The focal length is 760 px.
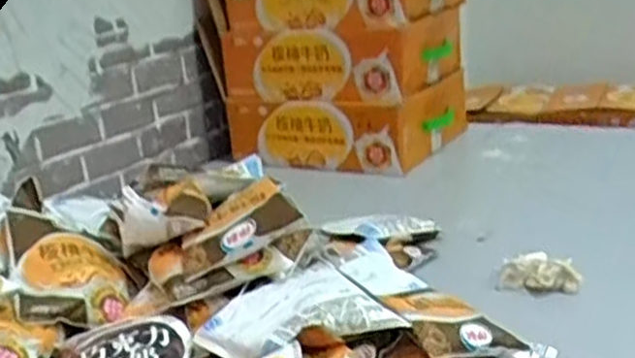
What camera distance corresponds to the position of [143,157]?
3.655 feet

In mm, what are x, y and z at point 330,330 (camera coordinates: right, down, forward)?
(8, 99, 501)

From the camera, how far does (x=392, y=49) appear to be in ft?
3.47

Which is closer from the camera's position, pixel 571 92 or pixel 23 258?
pixel 23 258

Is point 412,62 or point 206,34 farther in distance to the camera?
point 206,34

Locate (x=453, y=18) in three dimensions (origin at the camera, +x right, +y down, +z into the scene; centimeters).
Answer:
(21.0, -24.7, 117.7)

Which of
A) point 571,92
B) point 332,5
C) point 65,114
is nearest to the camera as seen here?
point 65,114

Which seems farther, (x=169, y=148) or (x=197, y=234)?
(x=169, y=148)

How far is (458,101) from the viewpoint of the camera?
4.094 feet

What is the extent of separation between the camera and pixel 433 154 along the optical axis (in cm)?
119.6

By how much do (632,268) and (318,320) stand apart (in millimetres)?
953

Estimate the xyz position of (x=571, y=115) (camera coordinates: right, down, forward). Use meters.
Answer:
(0.562, -0.139, 1.687)

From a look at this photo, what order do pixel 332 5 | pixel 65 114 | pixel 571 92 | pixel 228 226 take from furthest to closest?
1. pixel 571 92
2. pixel 332 5
3. pixel 65 114
4. pixel 228 226

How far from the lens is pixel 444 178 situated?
48.75 inches

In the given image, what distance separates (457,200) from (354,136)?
27.0 centimetres

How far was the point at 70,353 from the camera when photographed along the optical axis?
530 millimetres

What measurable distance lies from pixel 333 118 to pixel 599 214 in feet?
1.51

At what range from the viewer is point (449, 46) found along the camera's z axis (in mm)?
1182

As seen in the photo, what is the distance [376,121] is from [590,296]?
56.5 centimetres

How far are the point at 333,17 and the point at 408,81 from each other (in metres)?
0.14

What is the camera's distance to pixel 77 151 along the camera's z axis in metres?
1.01

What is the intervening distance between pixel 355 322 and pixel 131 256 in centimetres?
22.6

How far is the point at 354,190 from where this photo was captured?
3.710ft
